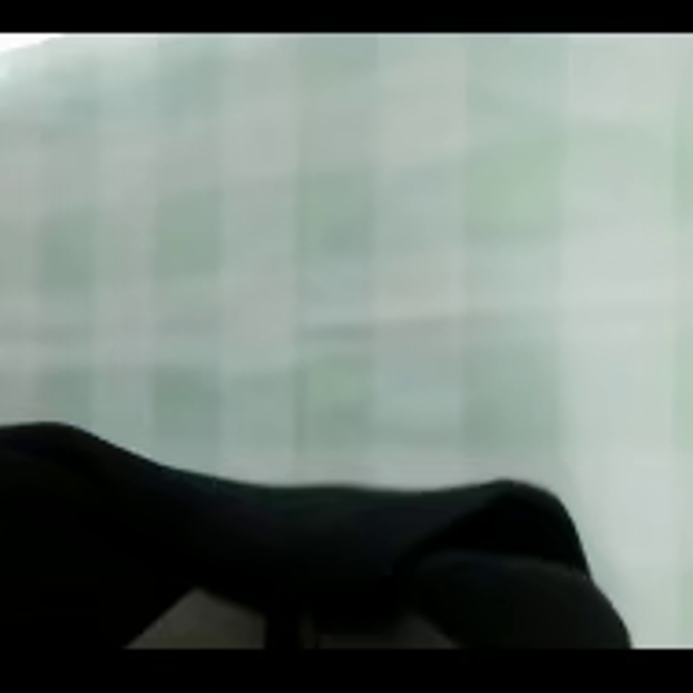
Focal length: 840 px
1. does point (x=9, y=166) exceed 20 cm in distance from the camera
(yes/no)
Yes.
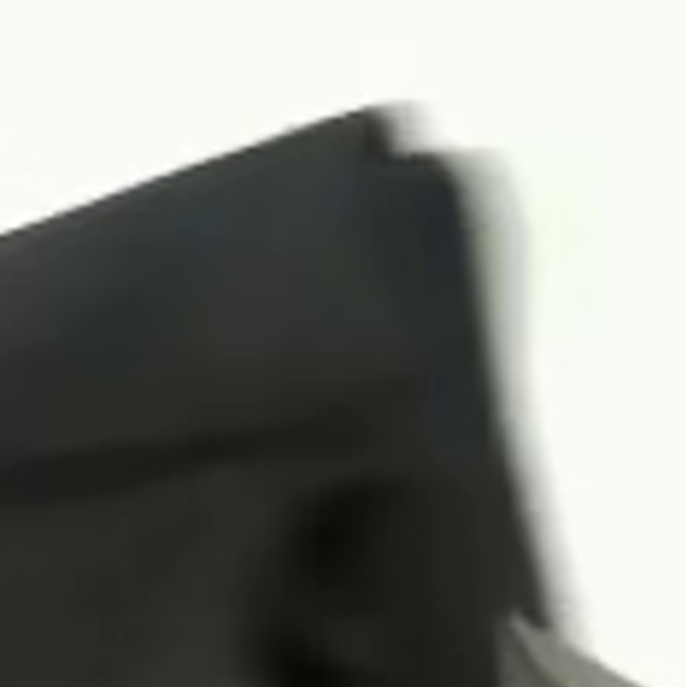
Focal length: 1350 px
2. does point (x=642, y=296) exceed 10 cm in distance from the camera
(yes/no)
Yes.
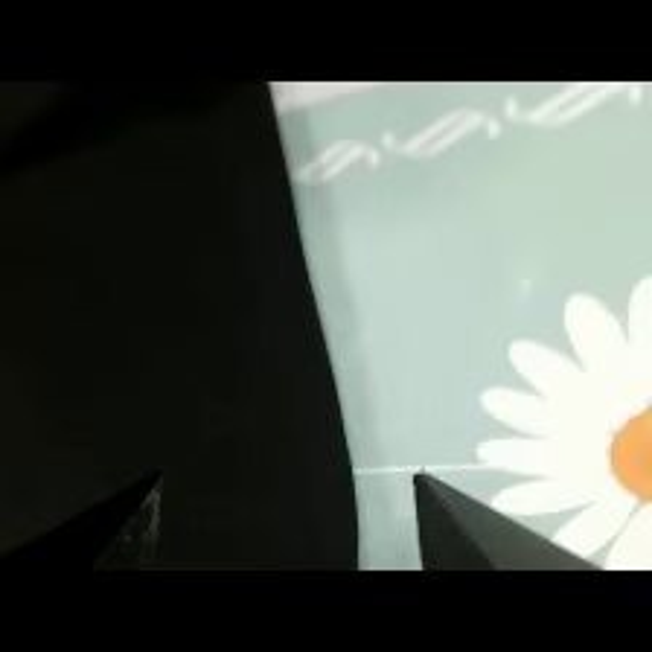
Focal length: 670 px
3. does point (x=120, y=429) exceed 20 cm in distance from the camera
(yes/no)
Yes.
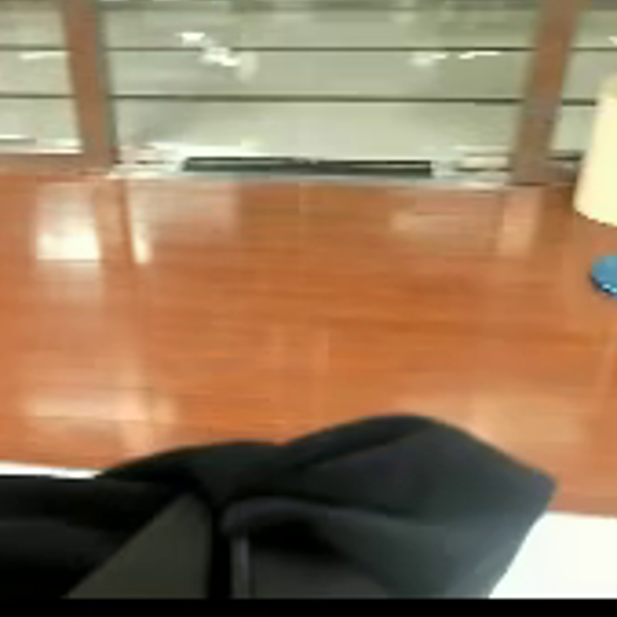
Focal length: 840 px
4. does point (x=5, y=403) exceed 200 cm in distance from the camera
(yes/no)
No.
